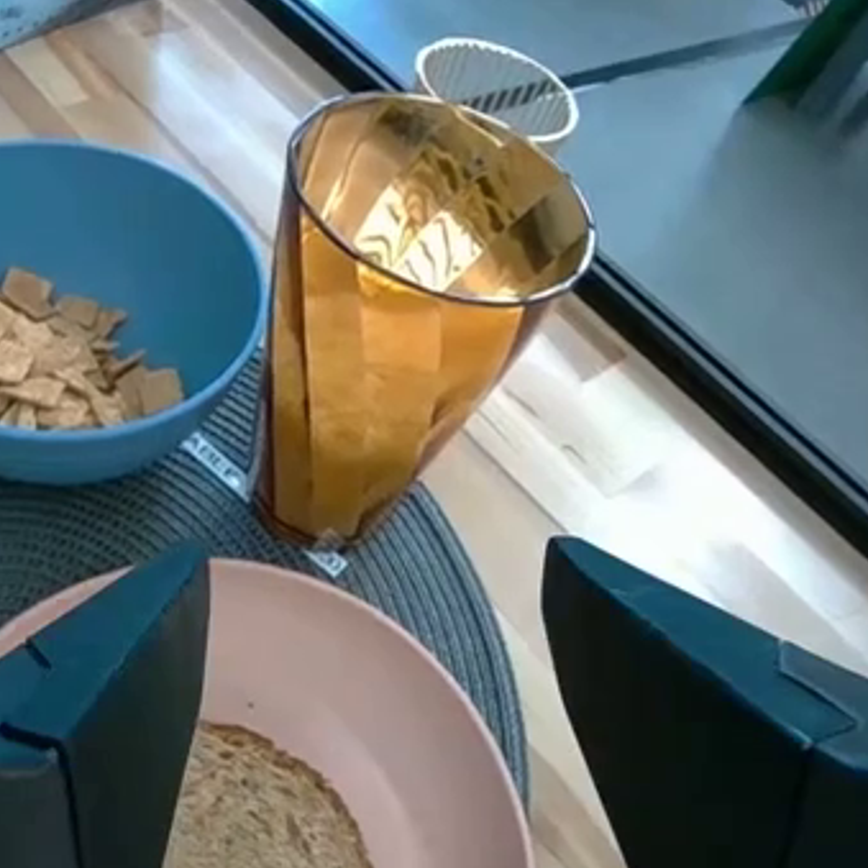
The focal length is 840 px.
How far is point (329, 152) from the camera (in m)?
0.245
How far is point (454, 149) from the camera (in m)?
0.263
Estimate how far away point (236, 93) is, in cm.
51.7
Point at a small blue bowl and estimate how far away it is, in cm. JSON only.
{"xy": [70, 211], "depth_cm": 35.4}
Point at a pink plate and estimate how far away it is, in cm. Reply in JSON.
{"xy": [326, 679], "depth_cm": 30.1}
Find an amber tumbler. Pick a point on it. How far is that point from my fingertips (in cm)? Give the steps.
Where the fingertips would meet: pixel (401, 585), depth ≈ 10.9 cm
Amber tumbler: pixel (434, 218), depth ≈ 26.9 cm
Ahead = object depth - fingertip depth = 26.9 - 10.9 = 16.0 cm
Right of the fingertips ≈ 2.6 cm
Down from the fingertips ≈ -9.1 cm
Distance = sqrt(ahead^2 + right^2 + down^2) = sqrt(16.0^2 + 2.6^2 + (-9.1)^2) = 18.6 cm
